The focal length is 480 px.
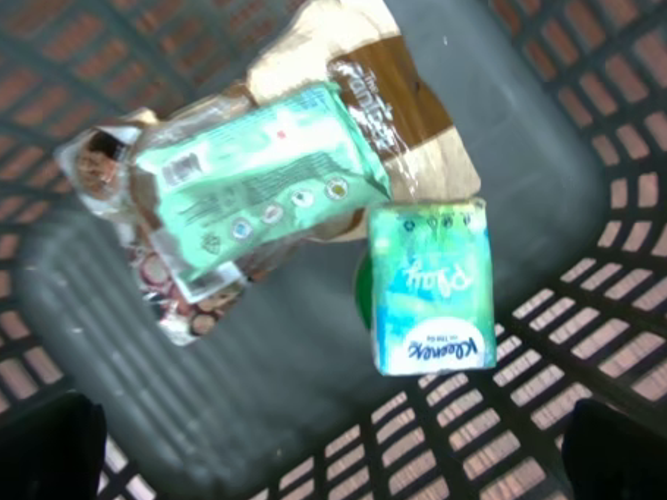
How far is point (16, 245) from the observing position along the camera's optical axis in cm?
30.2

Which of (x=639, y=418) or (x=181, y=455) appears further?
(x=181, y=455)

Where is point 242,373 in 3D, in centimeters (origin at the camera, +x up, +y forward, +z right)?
(-8.4, 32.3, -6.2)

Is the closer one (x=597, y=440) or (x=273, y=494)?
(x=597, y=440)

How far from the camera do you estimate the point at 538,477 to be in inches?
6.96

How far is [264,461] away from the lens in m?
0.32

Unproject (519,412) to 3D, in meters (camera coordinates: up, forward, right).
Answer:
(-0.073, 0.214, 0.084)

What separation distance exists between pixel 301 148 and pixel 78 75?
0.371ft

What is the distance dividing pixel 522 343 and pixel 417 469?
0.09 meters

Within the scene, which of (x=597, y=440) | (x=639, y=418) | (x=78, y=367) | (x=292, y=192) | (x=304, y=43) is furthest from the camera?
(x=78, y=367)

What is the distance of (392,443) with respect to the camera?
259mm

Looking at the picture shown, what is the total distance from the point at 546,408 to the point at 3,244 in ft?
1.05

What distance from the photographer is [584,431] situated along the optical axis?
9.0cm

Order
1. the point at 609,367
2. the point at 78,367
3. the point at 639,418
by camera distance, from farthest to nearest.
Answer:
the point at 78,367 → the point at 609,367 → the point at 639,418

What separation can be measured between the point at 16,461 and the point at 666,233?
0.28 m

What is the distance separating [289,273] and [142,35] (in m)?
0.16

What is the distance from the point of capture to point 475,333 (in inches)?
8.04

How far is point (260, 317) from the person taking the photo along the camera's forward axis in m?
0.32

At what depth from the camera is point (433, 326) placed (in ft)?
0.67

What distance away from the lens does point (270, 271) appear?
1.046 feet

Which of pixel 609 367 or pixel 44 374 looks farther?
pixel 44 374

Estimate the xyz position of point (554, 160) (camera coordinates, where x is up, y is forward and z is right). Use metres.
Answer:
(0.058, 0.309, 0.143)

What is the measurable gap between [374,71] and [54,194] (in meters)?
0.21
